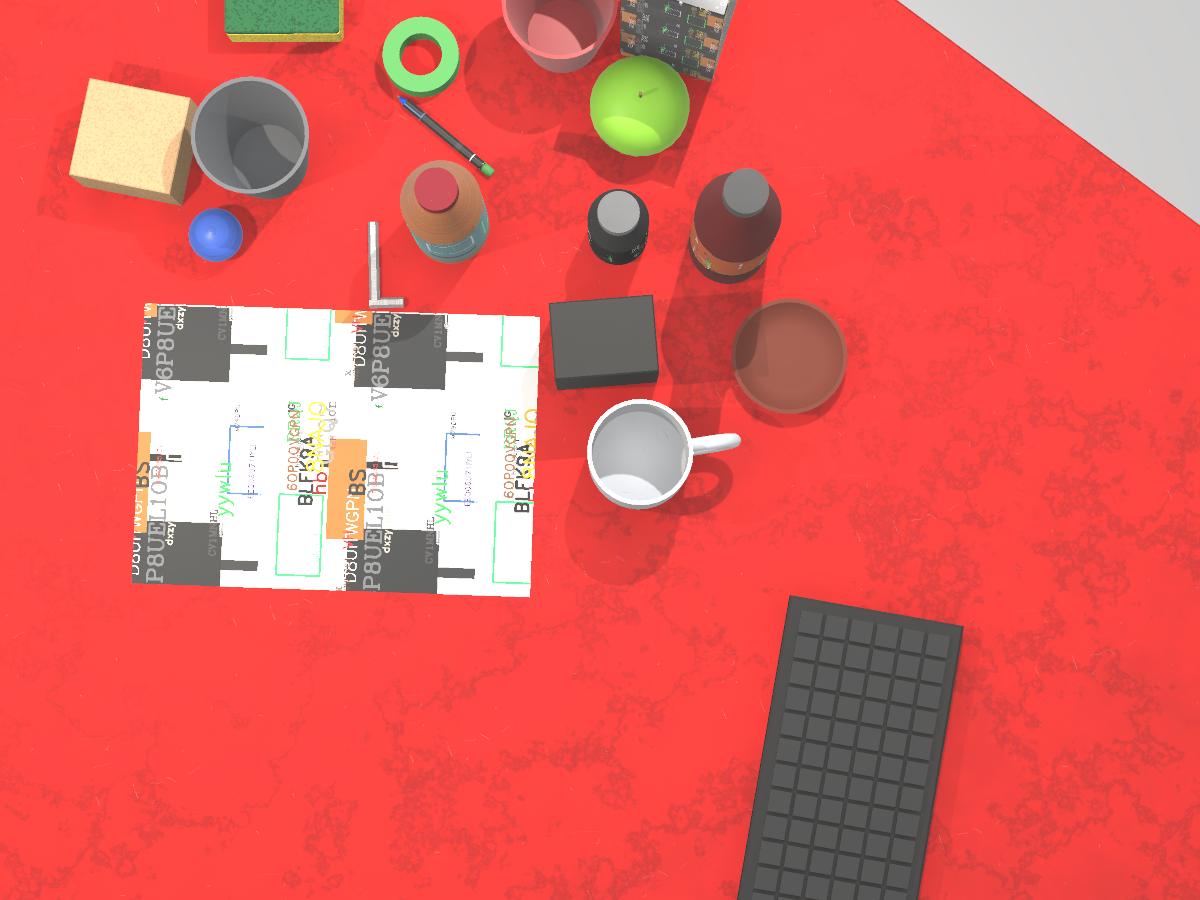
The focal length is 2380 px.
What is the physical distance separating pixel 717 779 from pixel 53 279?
0.622 metres

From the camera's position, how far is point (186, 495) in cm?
177.9

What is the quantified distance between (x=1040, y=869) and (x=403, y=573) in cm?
52.0

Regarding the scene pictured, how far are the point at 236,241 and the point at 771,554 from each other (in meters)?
0.460

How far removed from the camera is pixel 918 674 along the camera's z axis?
1.755 meters

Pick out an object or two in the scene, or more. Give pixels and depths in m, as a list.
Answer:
- pen [446, 136]: 1.790 m
- mug [645, 453]: 1.777 m

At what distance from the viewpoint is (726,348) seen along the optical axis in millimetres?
1786

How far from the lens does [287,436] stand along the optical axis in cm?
178.2

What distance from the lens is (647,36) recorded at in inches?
67.64

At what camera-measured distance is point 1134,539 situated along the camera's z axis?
1.775 m

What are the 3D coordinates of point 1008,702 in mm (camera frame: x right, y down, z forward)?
(303, 187, 1768)

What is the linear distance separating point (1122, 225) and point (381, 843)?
721 mm

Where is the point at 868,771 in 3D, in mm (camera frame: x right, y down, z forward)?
(197, 236, 1748)

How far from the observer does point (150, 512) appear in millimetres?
1779

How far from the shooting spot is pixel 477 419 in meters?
1.783
